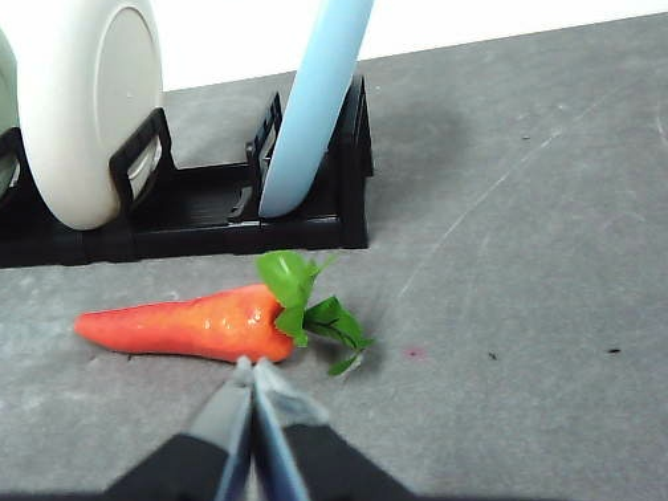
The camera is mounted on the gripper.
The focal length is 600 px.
distance camera the plate at (x=321, y=82)
Report lengths in cm. Roughly is fine. Tell me briefly.
Somewhere near 31 centimetres.
what's the in-plane offset to the plate at (x=321, y=82) from the tool tip's line
Report lengths in cm. Roughly is fine. Answer in a sentence.
Translate 4 centimetres to the right and 5 centimetres up.
